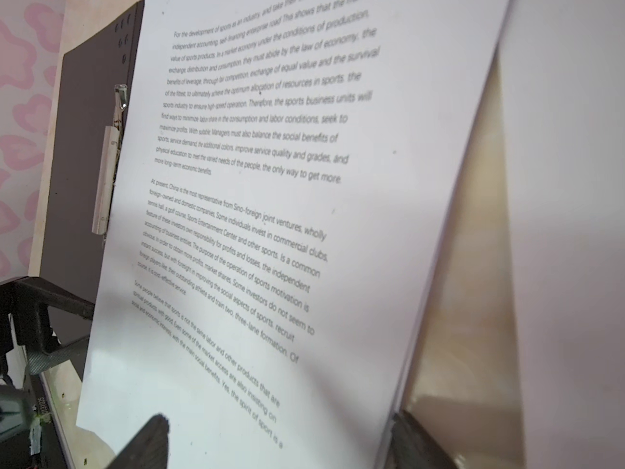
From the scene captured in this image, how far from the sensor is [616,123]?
77 millimetres

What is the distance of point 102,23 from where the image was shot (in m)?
0.312

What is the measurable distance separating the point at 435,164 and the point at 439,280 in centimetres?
3.1

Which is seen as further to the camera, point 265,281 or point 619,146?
point 265,281

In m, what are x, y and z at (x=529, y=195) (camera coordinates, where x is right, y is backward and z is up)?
(0.051, -0.084, 0.008)

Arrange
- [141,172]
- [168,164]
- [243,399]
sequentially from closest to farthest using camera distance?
1. [243,399]
2. [168,164]
3. [141,172]

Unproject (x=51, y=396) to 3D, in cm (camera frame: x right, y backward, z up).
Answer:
(-28.6, -31.7, -16.7)

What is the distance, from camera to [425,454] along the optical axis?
0.076 m

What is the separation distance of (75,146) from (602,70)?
407mm

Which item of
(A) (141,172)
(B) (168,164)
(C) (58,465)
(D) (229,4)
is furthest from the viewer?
(C) (58,465)

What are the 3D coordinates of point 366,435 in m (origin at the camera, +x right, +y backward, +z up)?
(0.017, -0.102, -0.060)

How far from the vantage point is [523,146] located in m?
0.086

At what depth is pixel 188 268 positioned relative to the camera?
17.3 centimetres

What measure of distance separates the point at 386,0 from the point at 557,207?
80 mm

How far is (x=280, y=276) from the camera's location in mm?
131

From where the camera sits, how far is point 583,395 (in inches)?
2.94

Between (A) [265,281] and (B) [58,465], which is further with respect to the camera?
(B) [58,465]

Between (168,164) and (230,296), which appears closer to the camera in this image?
(230,296)

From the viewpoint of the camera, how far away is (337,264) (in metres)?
0.115

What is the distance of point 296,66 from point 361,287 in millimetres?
88

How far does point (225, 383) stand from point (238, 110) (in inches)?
4.83

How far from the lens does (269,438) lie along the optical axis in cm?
12.7

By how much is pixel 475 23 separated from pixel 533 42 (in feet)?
0.053
